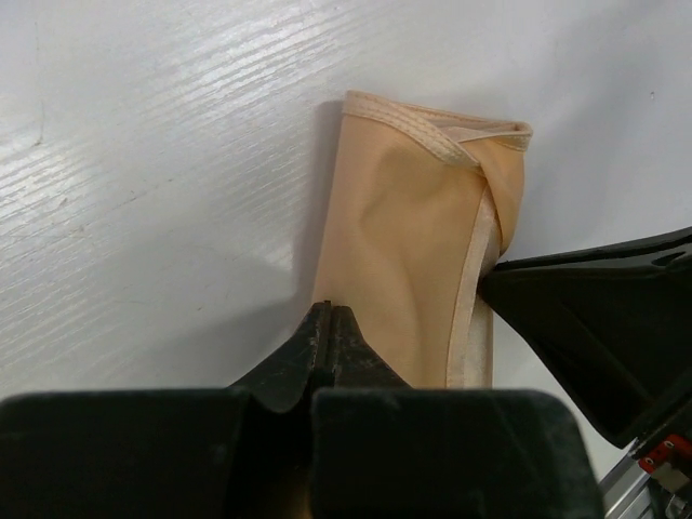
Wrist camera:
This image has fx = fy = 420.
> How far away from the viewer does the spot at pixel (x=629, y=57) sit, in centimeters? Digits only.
21.7
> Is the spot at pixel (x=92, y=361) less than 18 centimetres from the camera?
yes
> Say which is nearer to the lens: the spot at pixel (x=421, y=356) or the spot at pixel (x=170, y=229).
spot at pixel (x=170, y=229)
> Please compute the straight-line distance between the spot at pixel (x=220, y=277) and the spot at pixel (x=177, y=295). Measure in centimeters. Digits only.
1.5
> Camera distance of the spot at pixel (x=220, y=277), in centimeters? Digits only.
14.7
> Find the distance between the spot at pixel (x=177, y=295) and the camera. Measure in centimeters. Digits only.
14.2
